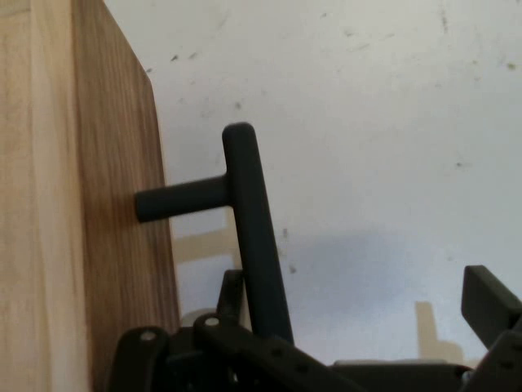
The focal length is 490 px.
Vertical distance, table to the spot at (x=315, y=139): 0.0 in
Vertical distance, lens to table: 10.1 in
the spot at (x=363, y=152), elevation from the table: 0.0 in
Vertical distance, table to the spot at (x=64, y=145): 5.0 in
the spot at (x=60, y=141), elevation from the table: 5.0 in
